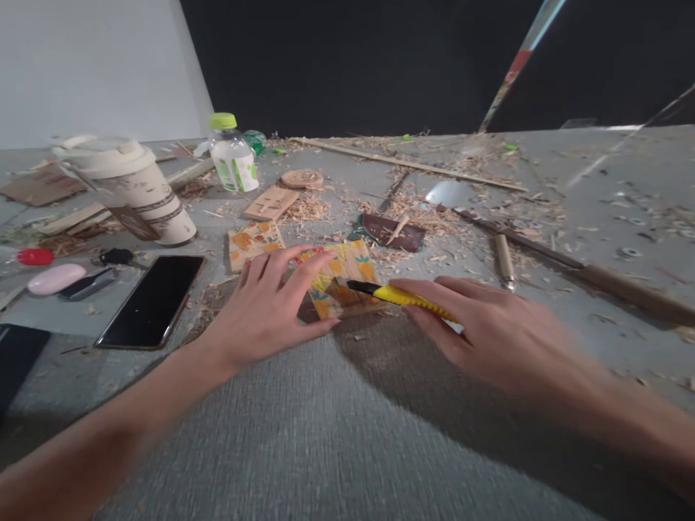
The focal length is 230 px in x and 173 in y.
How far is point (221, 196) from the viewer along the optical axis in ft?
1.430

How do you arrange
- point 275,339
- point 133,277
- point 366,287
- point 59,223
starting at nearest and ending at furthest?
point 275,339 < point 366,287 < point 133,277 < point 59,223

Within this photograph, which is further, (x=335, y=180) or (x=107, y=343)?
(x=335, y=180)

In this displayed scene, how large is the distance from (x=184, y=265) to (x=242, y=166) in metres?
0.246

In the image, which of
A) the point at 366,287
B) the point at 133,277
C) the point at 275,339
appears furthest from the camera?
the point at 133,277

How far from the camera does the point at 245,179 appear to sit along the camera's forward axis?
1.301 ft

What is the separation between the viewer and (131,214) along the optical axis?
24.2 centimetres

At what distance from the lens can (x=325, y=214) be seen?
0.418 metres

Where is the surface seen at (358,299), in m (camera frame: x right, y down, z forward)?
(0.011, 0.059, 0.270)

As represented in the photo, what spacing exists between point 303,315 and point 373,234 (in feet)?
0.670

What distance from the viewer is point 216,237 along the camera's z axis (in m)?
0.350

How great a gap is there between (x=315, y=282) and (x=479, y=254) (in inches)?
10.39

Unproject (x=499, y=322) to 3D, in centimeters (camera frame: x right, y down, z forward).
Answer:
(10.6, 5.9, 18.5)

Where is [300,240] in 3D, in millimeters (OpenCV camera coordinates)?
(-76, -42, 365)

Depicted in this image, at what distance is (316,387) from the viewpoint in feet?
0.741

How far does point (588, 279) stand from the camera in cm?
36.4

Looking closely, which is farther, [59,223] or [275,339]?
[59,223]

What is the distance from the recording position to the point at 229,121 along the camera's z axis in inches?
12.72

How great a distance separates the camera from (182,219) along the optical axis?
0.305 meters

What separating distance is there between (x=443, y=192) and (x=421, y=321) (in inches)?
15.51

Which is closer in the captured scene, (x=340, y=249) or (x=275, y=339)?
(x=275, y=339)

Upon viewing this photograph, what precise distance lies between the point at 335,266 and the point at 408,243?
0.159 metres

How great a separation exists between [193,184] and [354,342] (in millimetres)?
518
